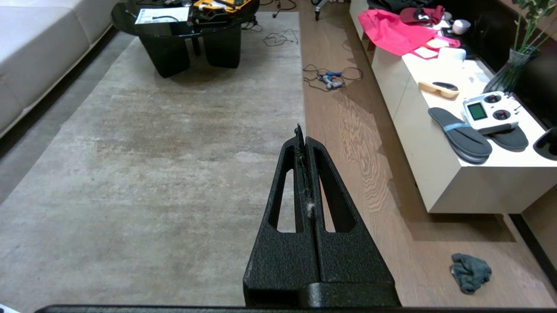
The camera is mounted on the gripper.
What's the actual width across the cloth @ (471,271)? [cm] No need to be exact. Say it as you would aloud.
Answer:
Thirteen centimetres.
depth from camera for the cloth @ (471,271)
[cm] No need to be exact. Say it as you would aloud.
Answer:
One hundred one centimetres.
